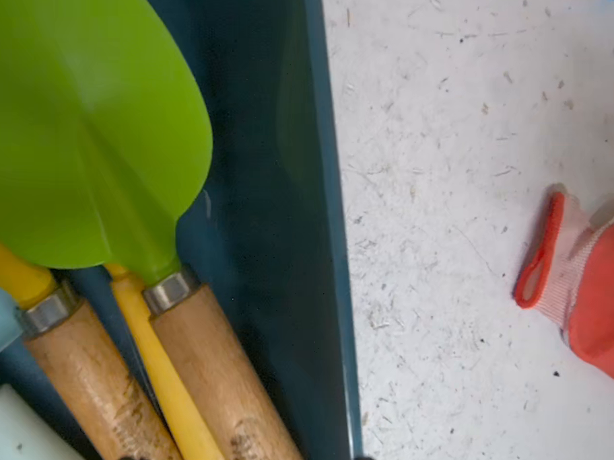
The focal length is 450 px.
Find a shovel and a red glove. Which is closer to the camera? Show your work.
Shovel: pixel (62, 104), depth ≈ 12.2 cm
Red glove: pixel (596, 278), depth ≈ 29.0 cm
Comparison: 12.2 < 29.0
Answer: shovel
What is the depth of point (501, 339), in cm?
27.0
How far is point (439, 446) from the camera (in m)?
0.255
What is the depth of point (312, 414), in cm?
15.2
